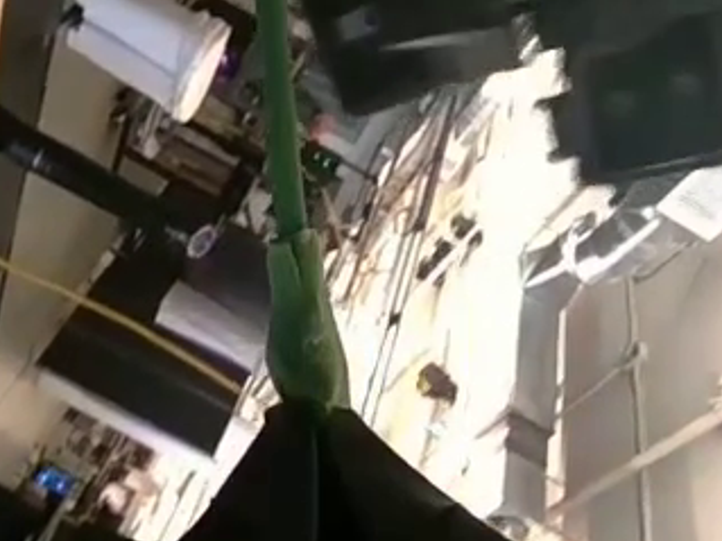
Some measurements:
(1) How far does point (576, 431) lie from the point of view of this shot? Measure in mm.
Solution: 4689 mm
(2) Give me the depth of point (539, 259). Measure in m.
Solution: 5.169 m
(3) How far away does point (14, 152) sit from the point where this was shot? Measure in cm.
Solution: 236.0 cm
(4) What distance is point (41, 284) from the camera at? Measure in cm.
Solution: 457.3 cm
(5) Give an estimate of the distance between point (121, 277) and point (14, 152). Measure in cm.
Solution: 374.3 cm
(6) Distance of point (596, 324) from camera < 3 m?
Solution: nope
